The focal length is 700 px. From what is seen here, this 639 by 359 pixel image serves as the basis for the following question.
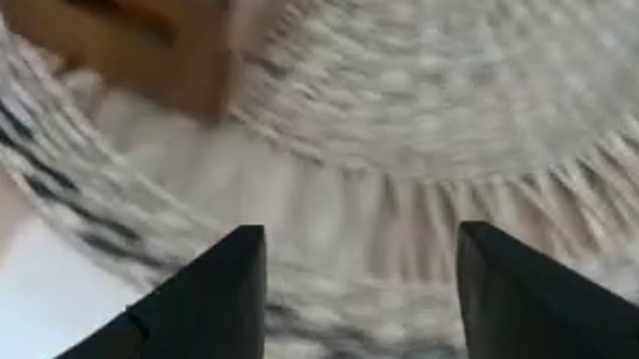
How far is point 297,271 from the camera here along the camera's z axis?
22.4 centimetres

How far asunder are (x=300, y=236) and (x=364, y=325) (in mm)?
34

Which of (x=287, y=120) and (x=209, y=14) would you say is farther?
(x=287, y=120)

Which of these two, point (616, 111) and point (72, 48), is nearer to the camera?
point (72, 48)

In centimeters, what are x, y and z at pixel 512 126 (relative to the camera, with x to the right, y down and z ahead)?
(7.2, -2.0, 26.3)

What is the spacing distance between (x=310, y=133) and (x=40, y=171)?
0.293 feet

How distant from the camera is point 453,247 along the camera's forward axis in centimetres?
23.9

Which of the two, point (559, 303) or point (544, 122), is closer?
point (559, 303)

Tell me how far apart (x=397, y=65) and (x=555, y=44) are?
0.233 feet

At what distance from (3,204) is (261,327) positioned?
0.475 ft

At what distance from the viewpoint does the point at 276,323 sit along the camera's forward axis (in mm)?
216

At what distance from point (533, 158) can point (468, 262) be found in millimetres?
170

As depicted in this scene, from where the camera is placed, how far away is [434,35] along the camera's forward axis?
27.1 cm

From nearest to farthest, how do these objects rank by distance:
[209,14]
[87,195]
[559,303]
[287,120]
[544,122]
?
1. [559,303]
2. [209,14]
3. [87,195]
4. [287,120]
5. [544,122]

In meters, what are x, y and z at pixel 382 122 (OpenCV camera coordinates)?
(0.022, -0.021, 0.252)

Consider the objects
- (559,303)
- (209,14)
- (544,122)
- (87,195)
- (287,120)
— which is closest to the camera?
(559,303)

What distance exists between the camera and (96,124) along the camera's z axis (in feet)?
0.741

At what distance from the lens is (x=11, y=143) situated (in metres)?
0.218

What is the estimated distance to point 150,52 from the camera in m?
0.206

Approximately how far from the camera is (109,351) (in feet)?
0.220

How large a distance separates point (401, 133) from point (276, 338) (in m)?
0.086

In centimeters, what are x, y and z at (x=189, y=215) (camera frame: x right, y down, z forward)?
(-4.1, 1.1, 22.2)

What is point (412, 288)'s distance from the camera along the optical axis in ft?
0.755
